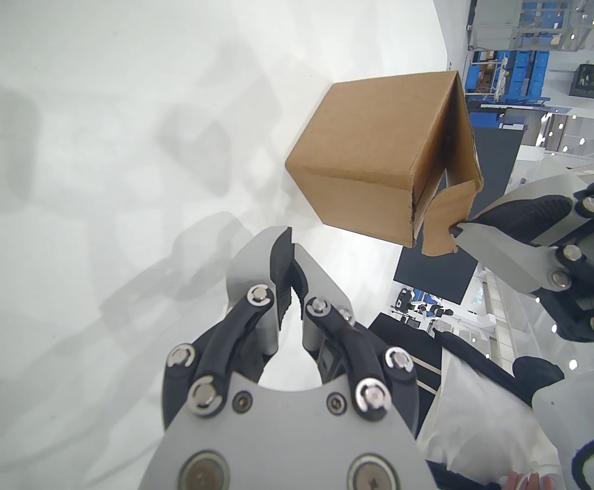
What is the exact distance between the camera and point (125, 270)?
0.091 meters

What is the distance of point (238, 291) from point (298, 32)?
15.4 cm

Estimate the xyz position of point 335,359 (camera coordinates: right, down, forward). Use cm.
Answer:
(1.6, 3.9, 7.6)

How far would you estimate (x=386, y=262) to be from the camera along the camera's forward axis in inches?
18.65

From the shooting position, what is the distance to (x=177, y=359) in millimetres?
66

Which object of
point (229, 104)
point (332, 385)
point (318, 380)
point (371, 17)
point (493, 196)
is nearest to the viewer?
point (332, 385)

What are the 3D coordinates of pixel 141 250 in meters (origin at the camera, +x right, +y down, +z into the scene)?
(-0.064, 0.001, 0.094)

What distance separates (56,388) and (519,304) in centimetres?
602.2

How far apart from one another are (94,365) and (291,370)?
203 millimetres

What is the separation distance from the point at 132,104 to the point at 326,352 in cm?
11.6

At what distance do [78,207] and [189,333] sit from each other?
0.083 m

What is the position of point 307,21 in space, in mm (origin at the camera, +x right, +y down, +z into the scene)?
(11, -141, 130)

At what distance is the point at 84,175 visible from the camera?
0.072 metres

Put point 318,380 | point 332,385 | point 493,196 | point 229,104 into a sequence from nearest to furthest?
point 332,385
point 229,104
point 318,380
point 493,196

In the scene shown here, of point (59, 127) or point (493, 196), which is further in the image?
point (493, 196)

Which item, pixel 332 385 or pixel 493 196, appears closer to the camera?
pixel 332 385

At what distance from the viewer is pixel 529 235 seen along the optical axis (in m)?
0.113

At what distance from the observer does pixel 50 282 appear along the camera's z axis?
72 millimetres

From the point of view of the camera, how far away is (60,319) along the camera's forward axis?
3.02 inches

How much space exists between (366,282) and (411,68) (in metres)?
0.325

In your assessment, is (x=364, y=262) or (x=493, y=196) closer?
(x=364, y=262)

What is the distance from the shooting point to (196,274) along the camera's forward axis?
0.119 m

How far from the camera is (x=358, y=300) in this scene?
38.7 centimetres
